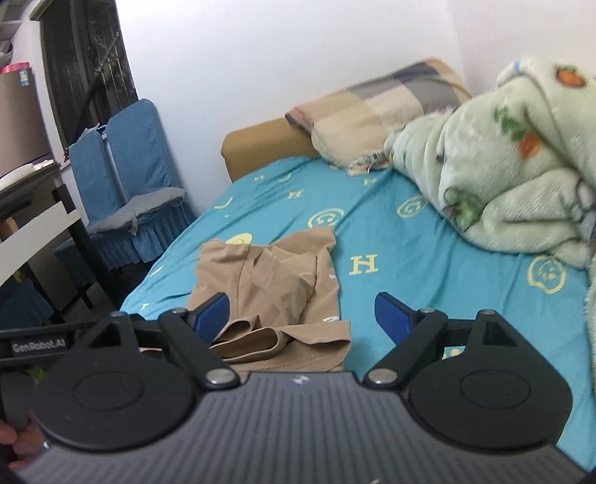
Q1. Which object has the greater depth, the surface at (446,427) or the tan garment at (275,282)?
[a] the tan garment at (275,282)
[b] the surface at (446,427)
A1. [a] the tan garment at (275,282)

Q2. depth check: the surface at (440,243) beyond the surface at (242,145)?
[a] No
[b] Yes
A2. [a] No

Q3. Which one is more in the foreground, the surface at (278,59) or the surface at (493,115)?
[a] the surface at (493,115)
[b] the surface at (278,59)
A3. [a] the surface at (493,115)

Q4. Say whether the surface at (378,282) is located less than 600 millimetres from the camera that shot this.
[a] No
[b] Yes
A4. [b] Yes

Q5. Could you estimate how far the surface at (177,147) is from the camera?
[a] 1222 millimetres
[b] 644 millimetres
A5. [a] 1222 millimetres

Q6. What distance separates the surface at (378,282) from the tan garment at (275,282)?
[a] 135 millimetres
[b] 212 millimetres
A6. [a] 135 millimetres

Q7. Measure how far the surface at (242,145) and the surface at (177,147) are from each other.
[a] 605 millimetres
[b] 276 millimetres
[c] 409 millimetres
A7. [c] 409 millimetres

